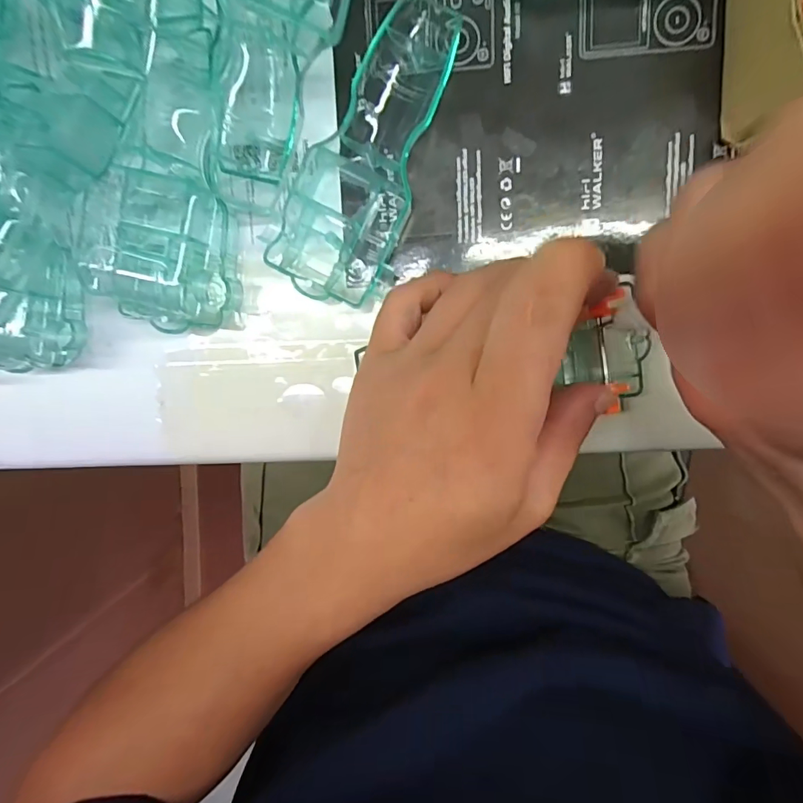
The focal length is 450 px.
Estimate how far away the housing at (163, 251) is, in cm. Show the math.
Edge pixels: (164, 155), (165, 333)
Actual size ≈ 8.0 cm
Size in pixels = √((165 - 164)² + (333 - 155)²) = 178 px
Depth = focal length · actual size / size in pixels = 450 · 8.0 / 178 = 20.2 cm
